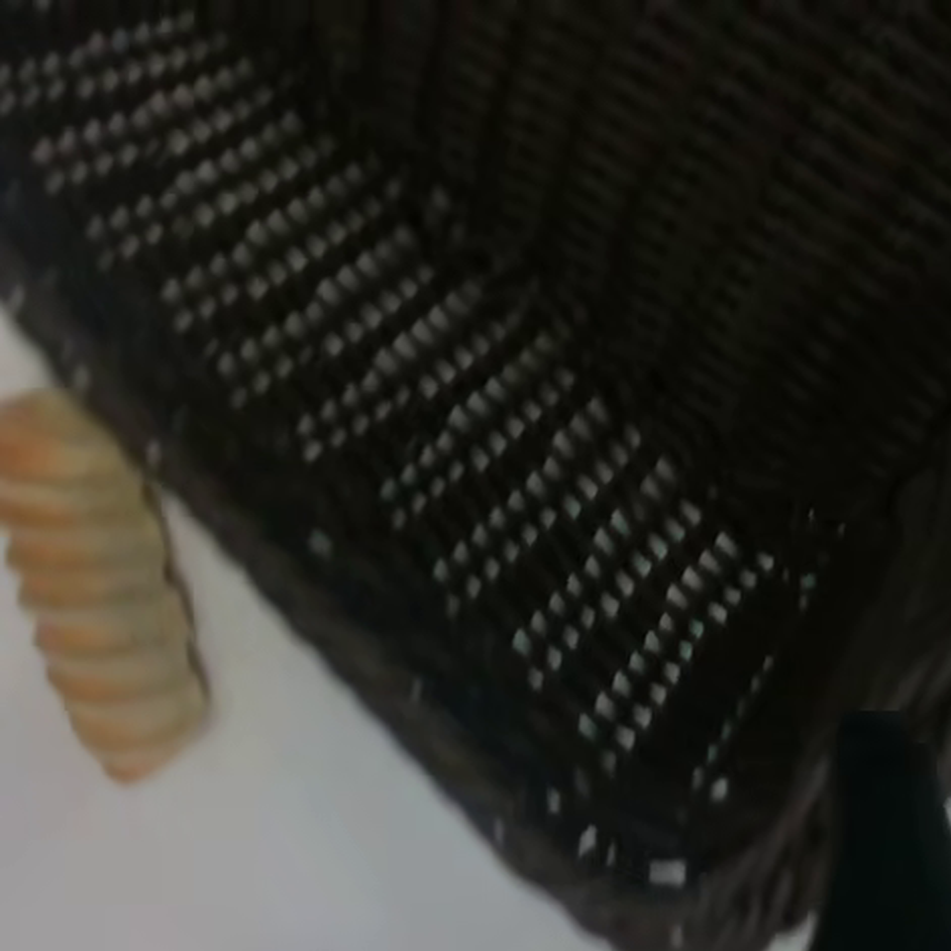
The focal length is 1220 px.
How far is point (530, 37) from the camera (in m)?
0.281
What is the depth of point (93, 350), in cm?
25.7
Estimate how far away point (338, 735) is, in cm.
43.8
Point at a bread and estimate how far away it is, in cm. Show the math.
Pixel: (91, 586)
Opposite edges: (36, 391), (158, 765)
Apparent span = sqrt((158 - 36)^2 + (765 - 391)^2) = 393 px
Real span: about 14.7 cm
Depth = focal length * real span / apparent span = 1220 * 14.7 / 393 = 45.6 cm
